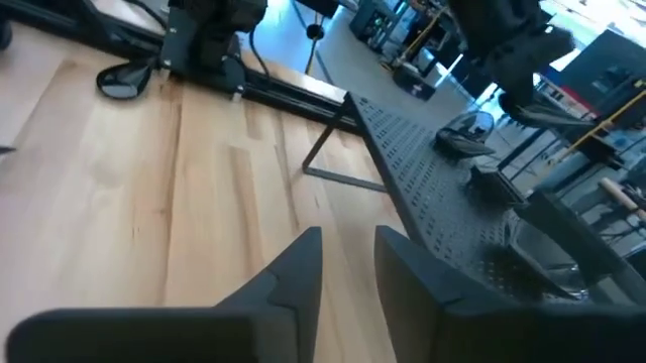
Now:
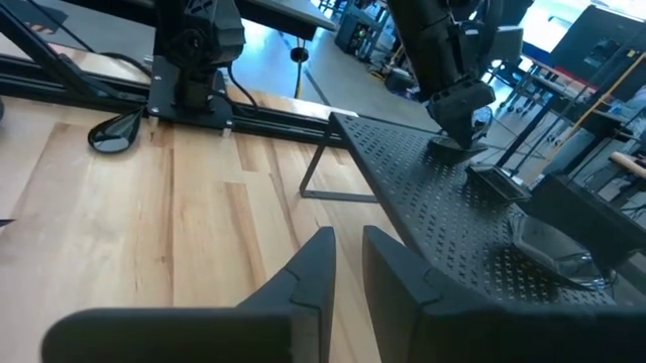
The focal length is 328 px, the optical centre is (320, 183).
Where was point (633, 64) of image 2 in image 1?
[639, 94]
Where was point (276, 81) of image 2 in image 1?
[289, 55]
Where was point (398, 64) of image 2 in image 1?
[409, 58]
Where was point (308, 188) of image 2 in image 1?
[311, 165]
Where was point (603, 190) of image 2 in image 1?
[586, 213]
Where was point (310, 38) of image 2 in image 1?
[330, 15]
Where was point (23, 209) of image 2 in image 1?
[25, 140]
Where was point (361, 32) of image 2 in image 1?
[377, 21]
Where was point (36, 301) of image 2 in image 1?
[33, 234]
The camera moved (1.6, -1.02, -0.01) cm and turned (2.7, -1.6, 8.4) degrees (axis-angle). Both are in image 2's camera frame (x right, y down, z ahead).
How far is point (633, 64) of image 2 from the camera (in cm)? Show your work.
Match in image 1: (639, 94)
Lens distortion: small
With the camera's turn undone = (639, 94) rotated by (-2.7, 1.6, -8.4) degrees = (637, 62)
Disparity in x = 637 - 633 = 4 px, too small to triangulate
Depth by eye: about 204.0 cm
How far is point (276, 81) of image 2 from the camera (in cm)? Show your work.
Match in image 1: (289, 55)
Lens distortion: small
With the camera's turn undone = (289, 55) rotated by (-2.7, 1.6, -8.4) degrees = (282, 78)
Disparity in x = 282 - 276 = 6 px, too small to triangulate
Depth by eye: about 275.1 cm
